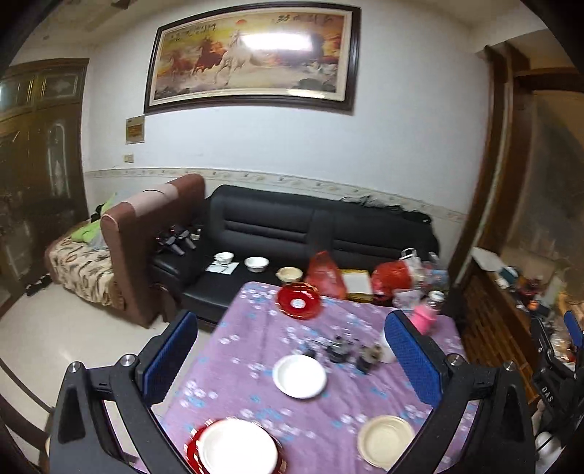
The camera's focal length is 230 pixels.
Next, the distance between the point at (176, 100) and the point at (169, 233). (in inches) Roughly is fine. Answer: 48 inches
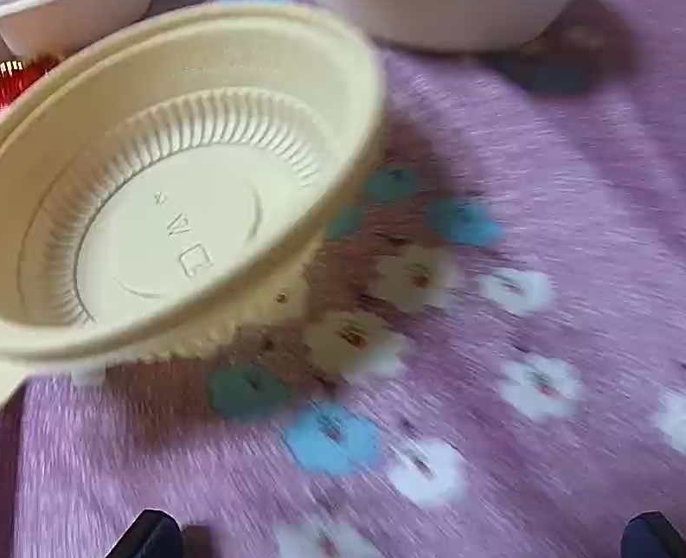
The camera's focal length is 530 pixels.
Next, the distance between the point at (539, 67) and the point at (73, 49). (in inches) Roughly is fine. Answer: 10 inches
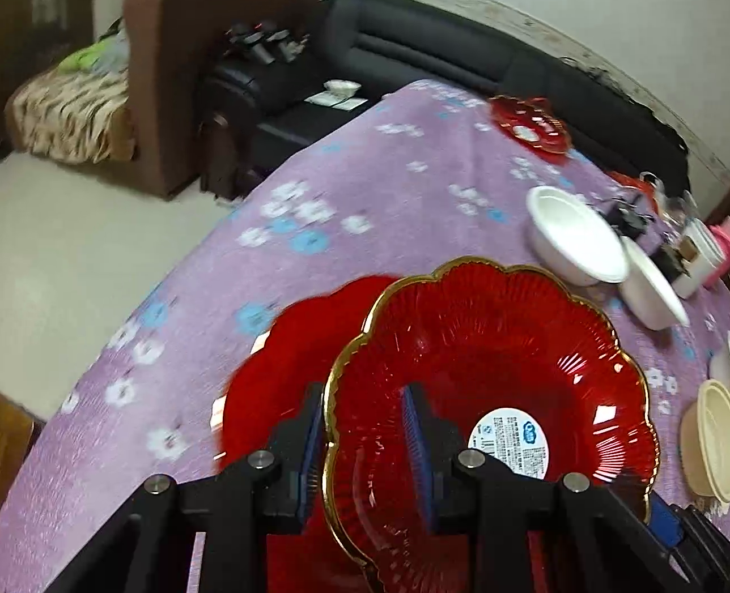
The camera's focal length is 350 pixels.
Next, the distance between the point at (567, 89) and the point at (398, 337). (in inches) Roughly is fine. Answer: 58 inches
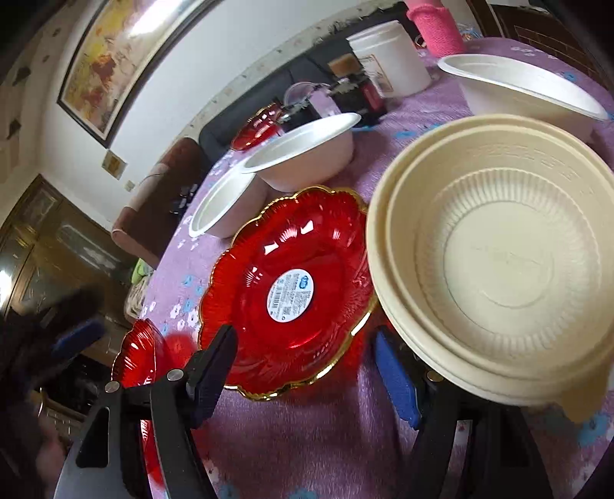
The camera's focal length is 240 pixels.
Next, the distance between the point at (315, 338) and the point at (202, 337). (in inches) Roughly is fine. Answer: 4 inches
